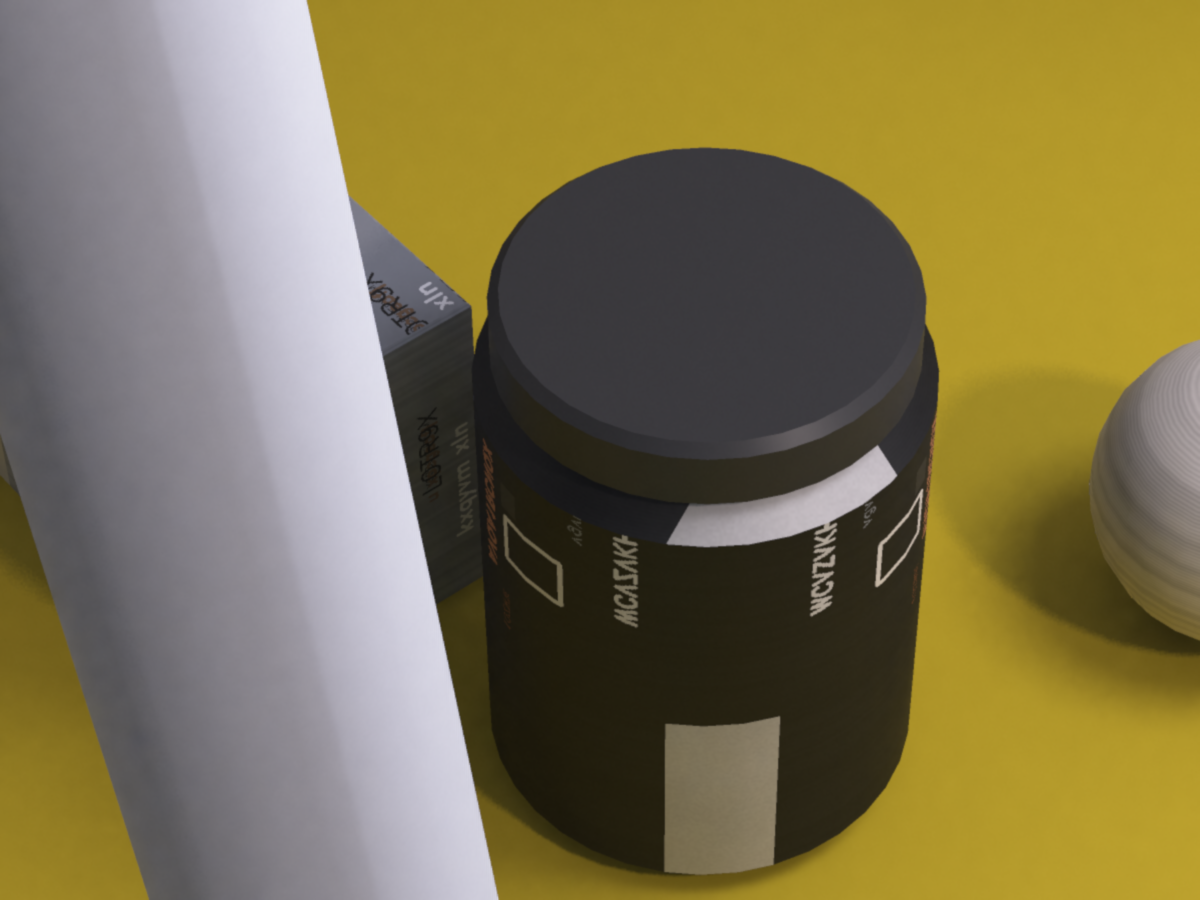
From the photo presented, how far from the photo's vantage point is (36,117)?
309mm

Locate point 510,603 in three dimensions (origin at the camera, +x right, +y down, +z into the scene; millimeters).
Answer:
(-16, 27, 617)

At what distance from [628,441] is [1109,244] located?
0.759 ft

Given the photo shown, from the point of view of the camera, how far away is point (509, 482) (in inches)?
23.27

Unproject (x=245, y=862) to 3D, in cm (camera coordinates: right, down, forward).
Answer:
(-3.9, 4.5, 37.8)

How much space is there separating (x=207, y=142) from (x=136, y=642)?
0.211 ft

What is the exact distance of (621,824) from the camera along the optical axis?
0.638m

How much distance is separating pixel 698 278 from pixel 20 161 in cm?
28.6

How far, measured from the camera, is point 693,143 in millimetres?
790

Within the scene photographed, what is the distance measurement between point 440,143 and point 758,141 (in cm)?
7.3

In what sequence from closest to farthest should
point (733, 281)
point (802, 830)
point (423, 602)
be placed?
1. point (423, 602)
2. point (733, 281)
3. point (802, 830)

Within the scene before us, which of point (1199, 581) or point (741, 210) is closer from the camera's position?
point (741, 210)

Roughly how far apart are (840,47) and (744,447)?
0.266 metres

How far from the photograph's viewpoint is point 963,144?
788 millimetres

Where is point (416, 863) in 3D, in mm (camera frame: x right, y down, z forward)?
(-21, 46, 387)

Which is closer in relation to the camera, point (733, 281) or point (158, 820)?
point (158, 820)

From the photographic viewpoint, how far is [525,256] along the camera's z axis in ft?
1.950

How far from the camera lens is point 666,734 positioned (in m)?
0.614

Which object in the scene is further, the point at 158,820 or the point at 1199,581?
the point at 1199,581

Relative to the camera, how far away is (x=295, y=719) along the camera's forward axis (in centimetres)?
36.3

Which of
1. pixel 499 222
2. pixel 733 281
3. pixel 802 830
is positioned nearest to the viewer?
pixel 733 281

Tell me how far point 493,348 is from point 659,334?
0.094 feet

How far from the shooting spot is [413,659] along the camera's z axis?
1.223 feet
